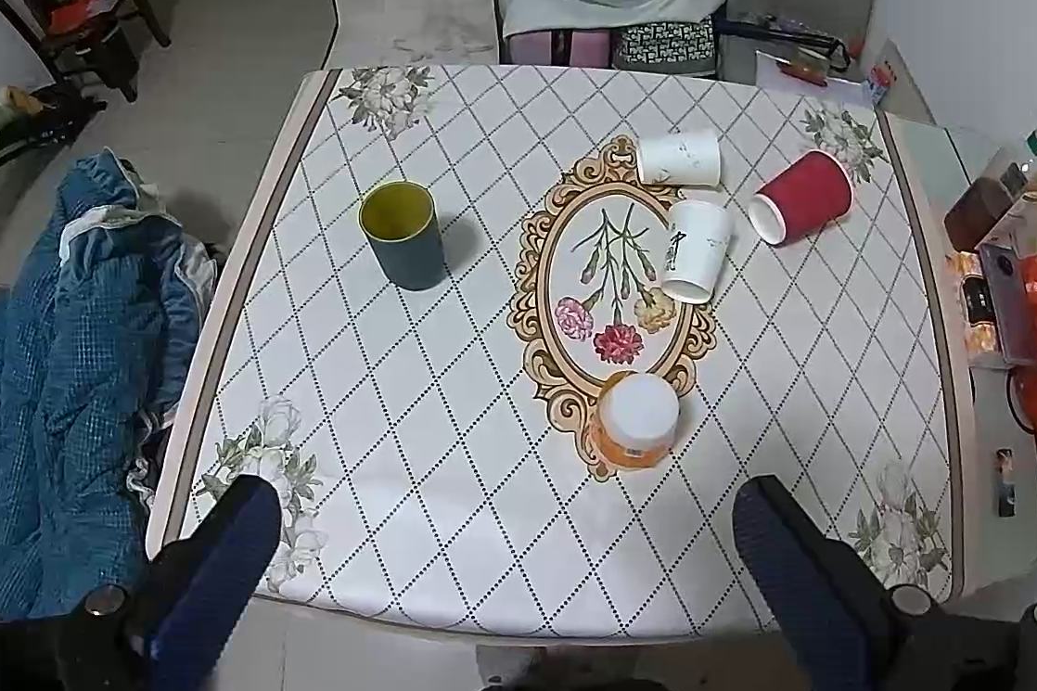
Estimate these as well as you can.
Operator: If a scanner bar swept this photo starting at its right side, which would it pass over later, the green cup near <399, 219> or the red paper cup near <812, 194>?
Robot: The green cup
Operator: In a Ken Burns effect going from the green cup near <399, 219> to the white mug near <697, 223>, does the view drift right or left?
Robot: Right
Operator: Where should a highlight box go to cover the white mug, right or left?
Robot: Right
